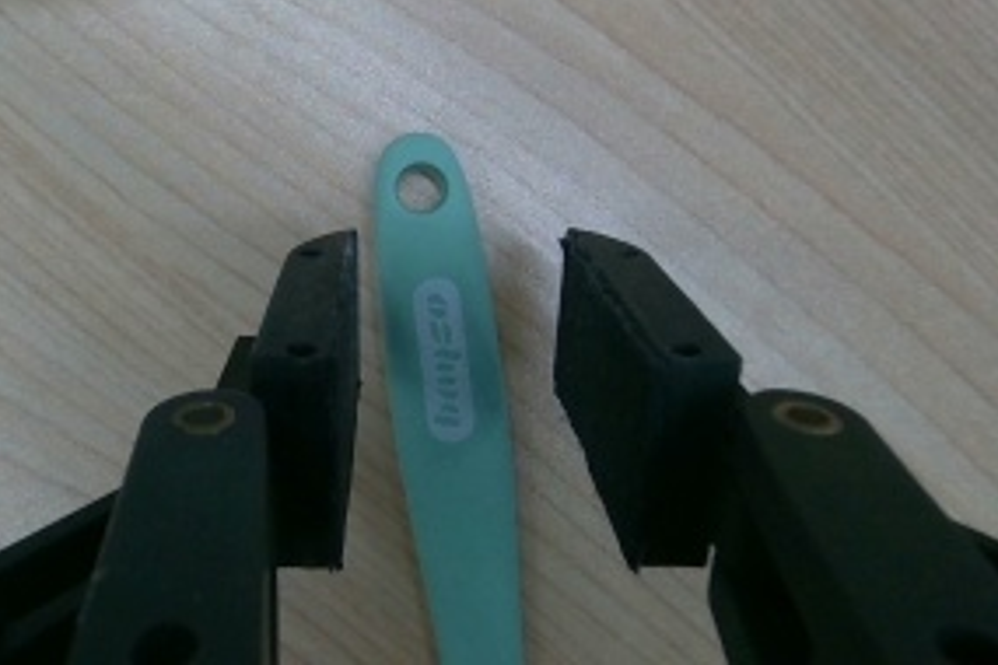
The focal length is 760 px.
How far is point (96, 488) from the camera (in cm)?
12.1
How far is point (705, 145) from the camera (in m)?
0.124
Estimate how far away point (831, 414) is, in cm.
6.8
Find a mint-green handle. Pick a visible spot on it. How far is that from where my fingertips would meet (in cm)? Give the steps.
Where the fingertips would meet: pixel (457, 302), depth: about 11.2 cm
Mint-green handle: pixel (446, 393), depth: about 11.8 cm
Ahead = object depth - fingertip depth = 11.8 - 11.2 = 0.6 cm
Right of the fingertips: about -0.1 cm
Down from the fingertips: about 1.5 cm
Total distance = sqrt(ahead^2 + right^2 + down^2) = sqrt(0.6^2 + (-0.1)^2 + 1.5^2) = 1.6 cm
